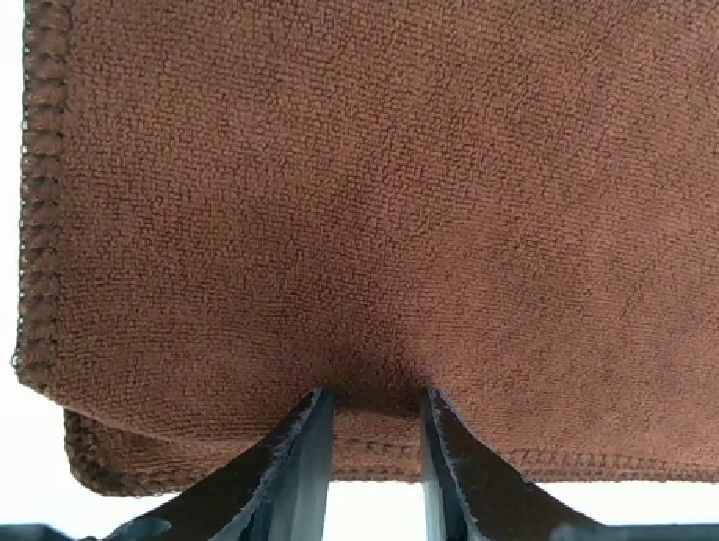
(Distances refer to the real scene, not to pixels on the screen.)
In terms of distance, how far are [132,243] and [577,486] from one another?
0.150m

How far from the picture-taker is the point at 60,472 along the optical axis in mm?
155

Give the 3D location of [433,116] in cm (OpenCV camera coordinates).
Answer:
(1.5, -3.1, 12.3)

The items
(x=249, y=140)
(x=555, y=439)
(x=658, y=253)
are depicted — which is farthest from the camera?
(x=555, y=439)

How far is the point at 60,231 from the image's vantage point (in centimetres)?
11.9

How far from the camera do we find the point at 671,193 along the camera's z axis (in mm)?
139

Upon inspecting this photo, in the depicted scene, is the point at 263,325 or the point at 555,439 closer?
the point at 263,325

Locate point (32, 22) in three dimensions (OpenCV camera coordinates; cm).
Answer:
(-5.3, -4.0, 10.6)

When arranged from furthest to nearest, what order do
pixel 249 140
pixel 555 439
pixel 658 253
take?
pixel 555 439
pixel 658 253
pixel 249 140

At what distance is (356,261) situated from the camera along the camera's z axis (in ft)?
0.433

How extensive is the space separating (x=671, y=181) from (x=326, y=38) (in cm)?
8.5

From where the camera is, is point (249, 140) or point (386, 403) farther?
point (386, 403)

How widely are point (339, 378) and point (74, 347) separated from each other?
0.056m

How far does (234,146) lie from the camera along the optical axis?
119mm

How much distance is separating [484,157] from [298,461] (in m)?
0.072

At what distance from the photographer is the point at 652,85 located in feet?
0.419

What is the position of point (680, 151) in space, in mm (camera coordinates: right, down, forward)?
(74, -27, 135)

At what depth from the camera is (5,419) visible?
14.6cm

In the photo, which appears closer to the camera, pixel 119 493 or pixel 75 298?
pixel 75 298

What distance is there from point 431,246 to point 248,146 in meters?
0.044

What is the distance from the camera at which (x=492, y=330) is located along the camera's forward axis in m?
0.146

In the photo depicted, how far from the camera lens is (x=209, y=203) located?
12.2 cm

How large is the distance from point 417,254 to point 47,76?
7.6 centimetres
